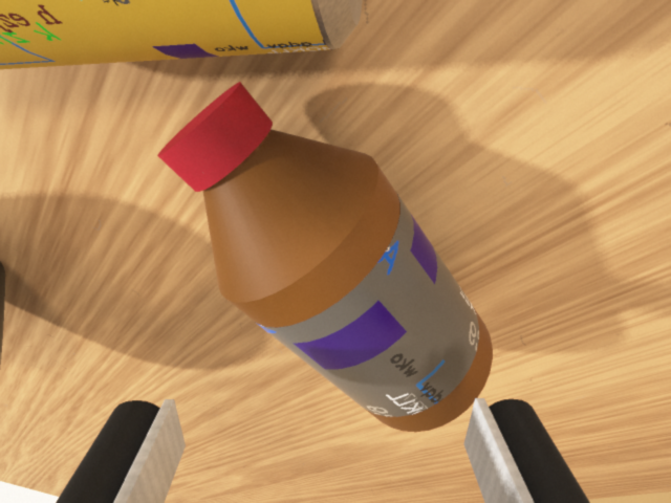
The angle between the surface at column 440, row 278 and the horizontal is 83°.
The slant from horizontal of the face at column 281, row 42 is 58°.
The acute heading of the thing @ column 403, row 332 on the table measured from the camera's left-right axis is 55°.
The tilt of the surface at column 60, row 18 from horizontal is 37°.
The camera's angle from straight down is 44°.
